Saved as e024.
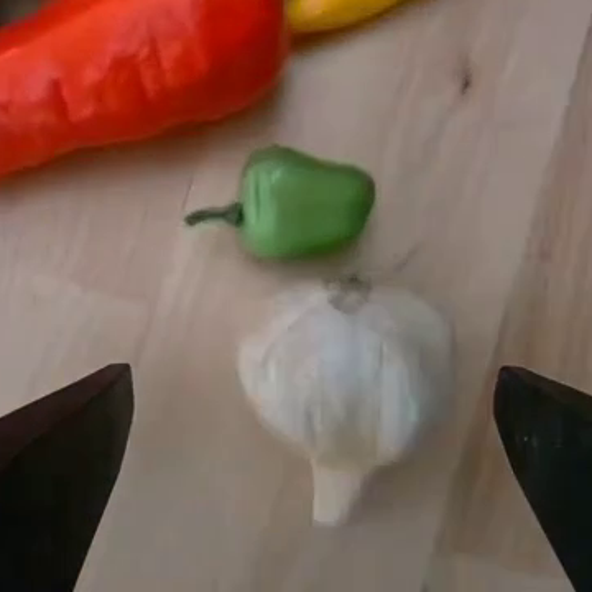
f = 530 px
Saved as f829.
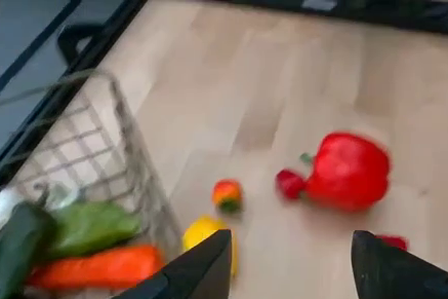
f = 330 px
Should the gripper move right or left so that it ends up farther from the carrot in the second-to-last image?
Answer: right
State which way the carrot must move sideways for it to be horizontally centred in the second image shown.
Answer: right
